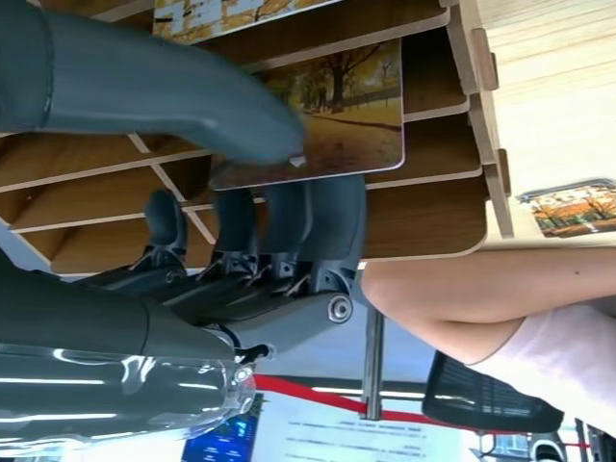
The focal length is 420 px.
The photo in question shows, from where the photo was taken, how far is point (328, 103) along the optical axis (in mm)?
124

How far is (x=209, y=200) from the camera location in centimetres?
16.6

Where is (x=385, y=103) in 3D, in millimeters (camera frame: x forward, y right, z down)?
(118, 22, -36)

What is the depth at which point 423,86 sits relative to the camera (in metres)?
0.135

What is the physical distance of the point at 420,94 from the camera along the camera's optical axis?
0.133 meters

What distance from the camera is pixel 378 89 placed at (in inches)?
4.72

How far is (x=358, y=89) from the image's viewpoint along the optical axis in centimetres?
12.2

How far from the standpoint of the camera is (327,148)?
0.395ft

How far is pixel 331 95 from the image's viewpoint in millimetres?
125

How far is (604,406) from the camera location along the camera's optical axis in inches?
19.15

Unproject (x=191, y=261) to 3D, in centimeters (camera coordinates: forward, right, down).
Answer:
(18.6, -5.3, 1.4)
